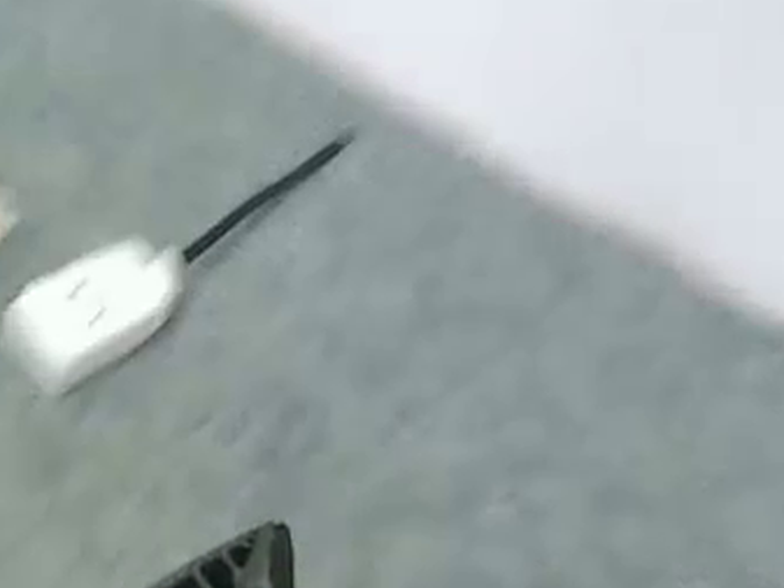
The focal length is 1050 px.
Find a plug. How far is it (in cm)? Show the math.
Position in the image: (84, 314)
Endpoints: (71, 264), (124, 354)
Size in the image = √((124 - 71)² + (354 - 264)²) = 104 px
Actual size ≈ 3.5 cm
Depth = focal length · actual size / size in the image = 1050 · 3.5 / 104 = 35.3 cm
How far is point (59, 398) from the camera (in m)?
0.346
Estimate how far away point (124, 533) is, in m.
0.328
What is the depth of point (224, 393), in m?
0.371
